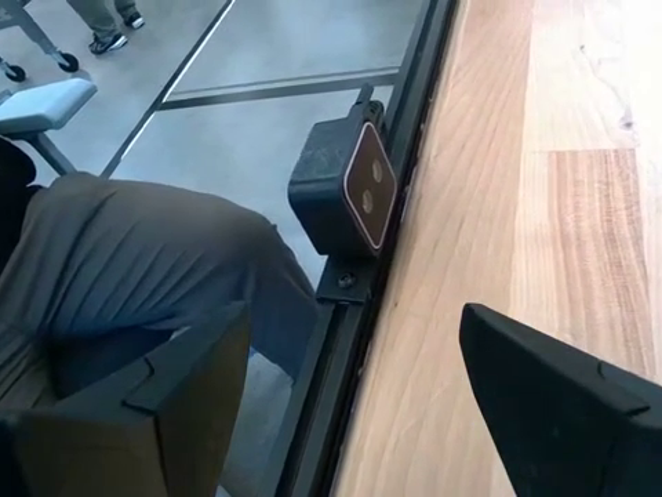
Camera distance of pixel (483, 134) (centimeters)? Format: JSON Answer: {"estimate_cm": 23.9}
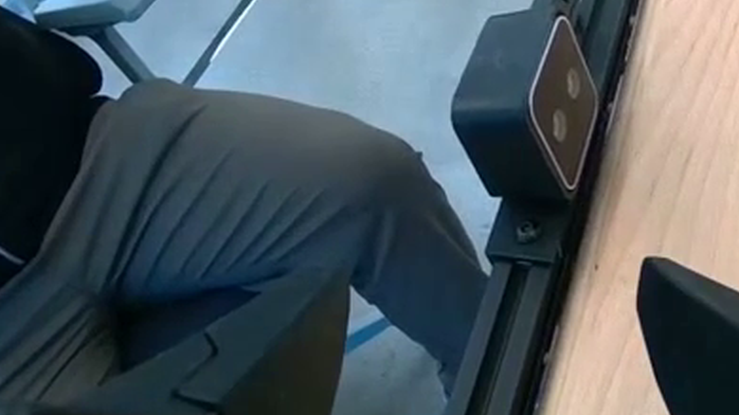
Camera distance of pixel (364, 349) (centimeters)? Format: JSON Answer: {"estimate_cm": 121.9}
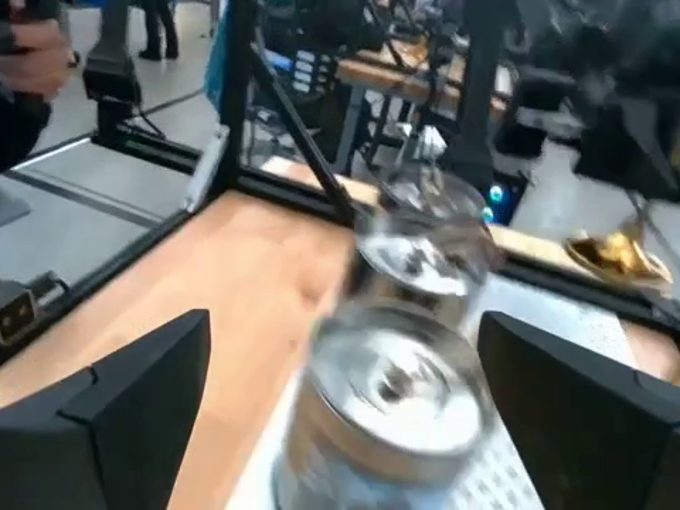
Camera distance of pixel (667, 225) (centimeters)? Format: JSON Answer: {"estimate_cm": 343.7}
